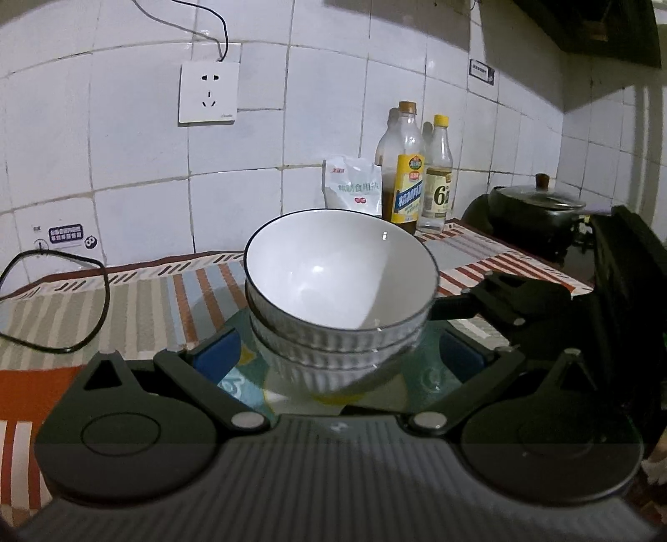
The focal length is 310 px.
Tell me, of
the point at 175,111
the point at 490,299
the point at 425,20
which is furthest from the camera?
the point at 425,20

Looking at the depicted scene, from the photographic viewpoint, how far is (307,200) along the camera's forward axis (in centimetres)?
52.9

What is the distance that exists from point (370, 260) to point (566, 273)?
0.517m

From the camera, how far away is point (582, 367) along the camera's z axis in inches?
2.58

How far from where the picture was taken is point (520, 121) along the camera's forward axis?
0.783 m

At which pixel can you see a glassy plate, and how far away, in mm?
(421, 375), 224 mm

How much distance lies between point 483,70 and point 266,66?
56.8 cm

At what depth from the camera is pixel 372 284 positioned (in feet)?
0.673

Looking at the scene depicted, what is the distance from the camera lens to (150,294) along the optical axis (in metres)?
0.343

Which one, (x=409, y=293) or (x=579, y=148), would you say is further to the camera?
(x=579, y=148)

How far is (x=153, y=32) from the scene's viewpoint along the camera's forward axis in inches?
11.30

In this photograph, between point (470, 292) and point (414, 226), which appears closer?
point (470, 292)

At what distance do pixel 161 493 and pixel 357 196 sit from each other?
20.83 inches

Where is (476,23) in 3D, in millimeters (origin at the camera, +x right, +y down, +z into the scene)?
(354, -585, 558)

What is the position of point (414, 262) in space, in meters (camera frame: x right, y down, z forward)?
(0.049, 0.004, 0.188)

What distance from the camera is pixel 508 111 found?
2.415 feet

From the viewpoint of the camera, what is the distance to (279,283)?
19.0 cm

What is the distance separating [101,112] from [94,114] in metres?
0.012
